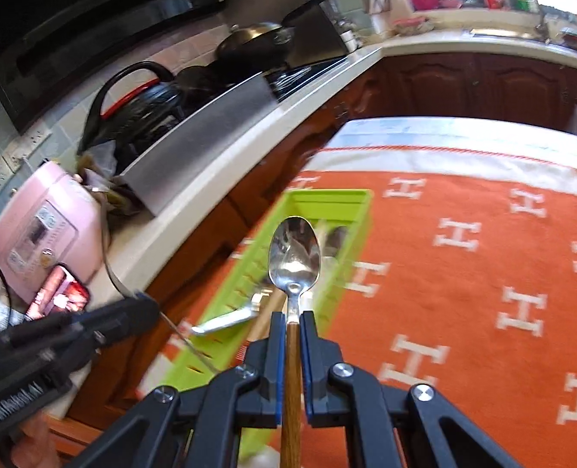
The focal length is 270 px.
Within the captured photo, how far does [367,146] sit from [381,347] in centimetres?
36.4

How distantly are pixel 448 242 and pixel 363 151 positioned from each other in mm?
251

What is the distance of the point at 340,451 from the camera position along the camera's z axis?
152mm

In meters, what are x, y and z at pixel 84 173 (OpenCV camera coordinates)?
(-0.377, -0.120, 0.373)

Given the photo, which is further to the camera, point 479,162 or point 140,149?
point 140,149

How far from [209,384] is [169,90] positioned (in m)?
0.601

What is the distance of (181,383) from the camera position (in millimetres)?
230

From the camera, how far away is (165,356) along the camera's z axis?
0.298m

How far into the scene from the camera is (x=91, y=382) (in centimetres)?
27.2

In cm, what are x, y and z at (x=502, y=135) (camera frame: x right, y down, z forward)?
(37.1, -18.1, 32.2)

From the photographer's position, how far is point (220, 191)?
0.397 meters

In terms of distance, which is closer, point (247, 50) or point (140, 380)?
point (140, 380)

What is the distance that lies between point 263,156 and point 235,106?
0.120 metres

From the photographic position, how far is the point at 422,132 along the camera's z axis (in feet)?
1.371

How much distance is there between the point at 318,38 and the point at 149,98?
65.7 cm

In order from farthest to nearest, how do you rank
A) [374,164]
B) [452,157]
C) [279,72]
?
[279,72], [374,164], [452,157]

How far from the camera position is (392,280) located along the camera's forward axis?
24.7 cm

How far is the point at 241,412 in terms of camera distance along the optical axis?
0.061m

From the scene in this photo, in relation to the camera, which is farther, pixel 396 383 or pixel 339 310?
pixel 339 310

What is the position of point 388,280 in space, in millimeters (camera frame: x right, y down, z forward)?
(101, 46, 249)

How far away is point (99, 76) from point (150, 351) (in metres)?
0.857

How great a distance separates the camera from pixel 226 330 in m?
0.272

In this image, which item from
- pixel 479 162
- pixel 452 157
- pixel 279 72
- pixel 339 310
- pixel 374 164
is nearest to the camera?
pixel 339 310
